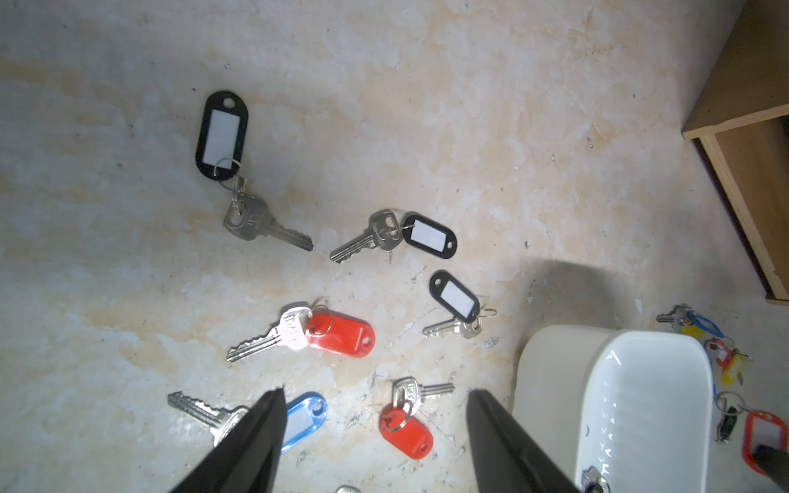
How far vertically does the blue tag sit from the gripper's forward line, in the gripper's own frame, in inches? Return JSON. Positive means up.

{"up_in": -3}

In the image from the wrist camera, what shift lines the gripper up on the small silver metal key near (253, 223), in inches? Return JSON. Count right and up as positive.

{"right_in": -3, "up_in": 1}

how far is the small silver metal key near (253, 223) in front of gripper along the direction its pointing
[inches] Return JSON.

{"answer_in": 4}

What lateral offset do the fingertips have to make up to be aligned with the blue tag, in inches? Return JSON. Use signs: + is right.

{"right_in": -2}

left/right distance from the fingertips to the black-tagged key near (450, 293)
[inches] Return JSON. Positive means right.

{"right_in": 2}

How far off is the black-tagged key near (450, 293) from whoever took this picture, in inches? Return JSON.

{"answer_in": 8}

How far must you still advance to be level with the blue tag, in inches? Return JSON.

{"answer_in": 2}

